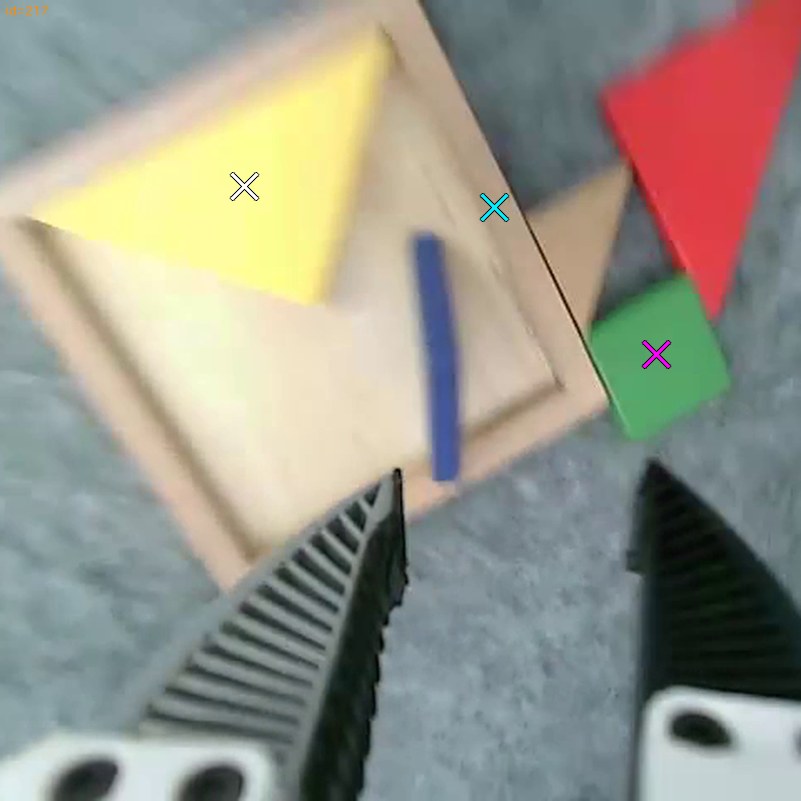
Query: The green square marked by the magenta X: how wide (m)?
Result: 0.035 m
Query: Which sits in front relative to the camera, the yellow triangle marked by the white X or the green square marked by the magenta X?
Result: the yellow triangle
